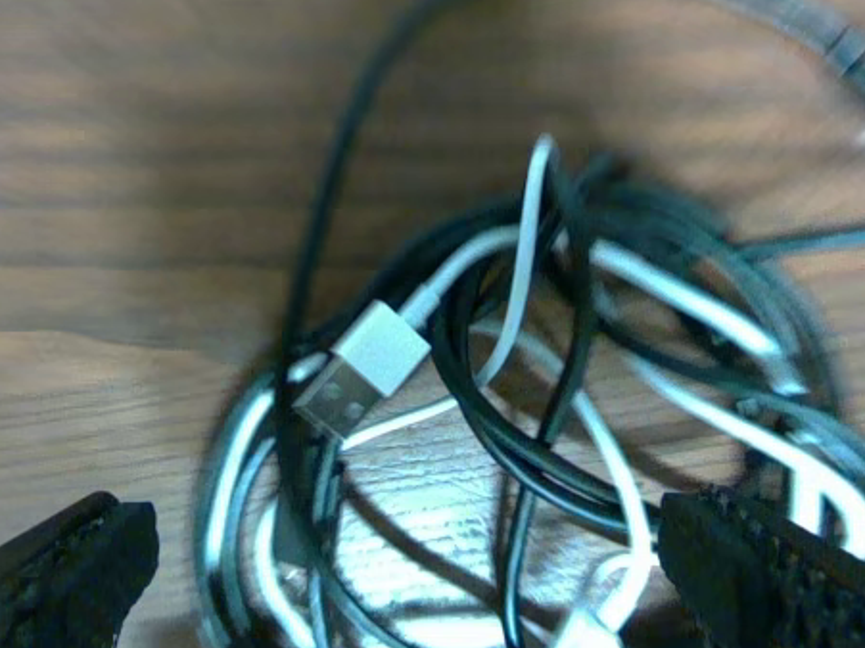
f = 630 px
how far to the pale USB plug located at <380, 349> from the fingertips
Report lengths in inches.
1.7in

